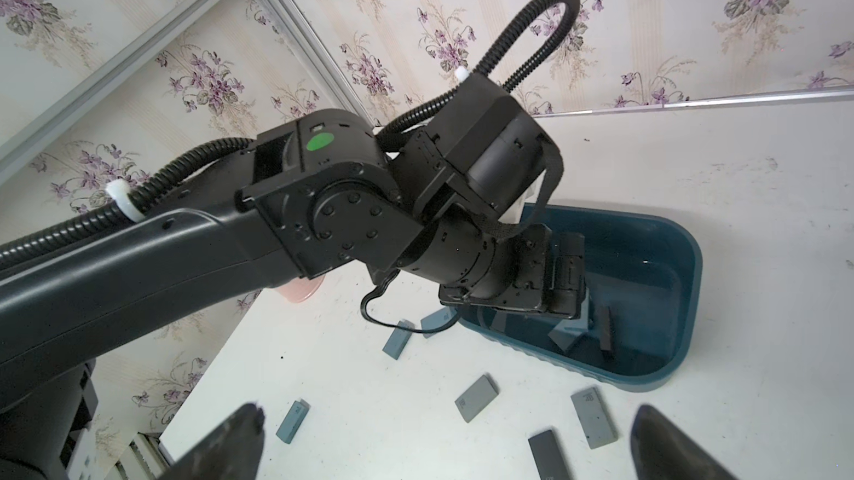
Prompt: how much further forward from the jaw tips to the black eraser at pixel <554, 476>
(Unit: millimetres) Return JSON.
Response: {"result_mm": 140}

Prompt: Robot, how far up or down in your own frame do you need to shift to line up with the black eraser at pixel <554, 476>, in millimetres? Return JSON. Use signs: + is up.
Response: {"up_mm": -261}

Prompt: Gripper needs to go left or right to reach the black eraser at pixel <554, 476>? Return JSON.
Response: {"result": "right"}

